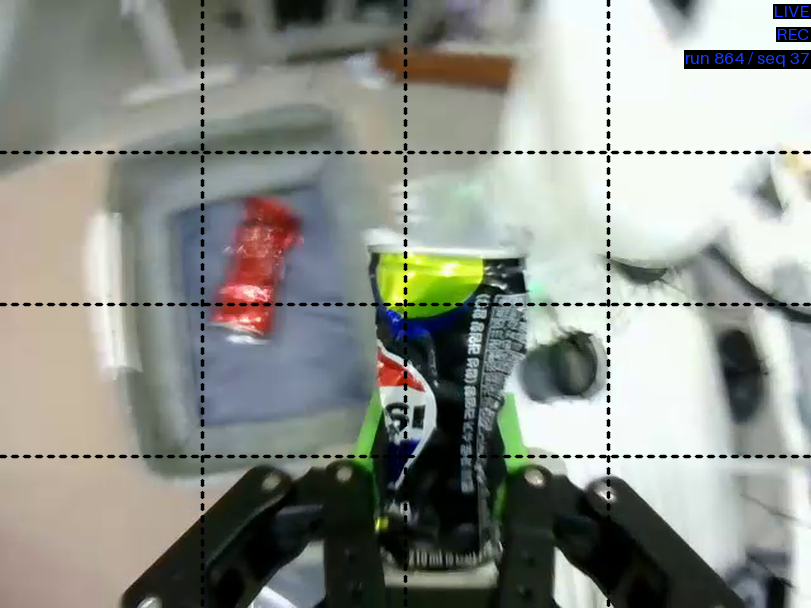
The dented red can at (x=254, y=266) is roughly 48mm across.
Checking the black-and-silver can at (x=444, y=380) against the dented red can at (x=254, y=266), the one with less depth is the black-and-silver can.
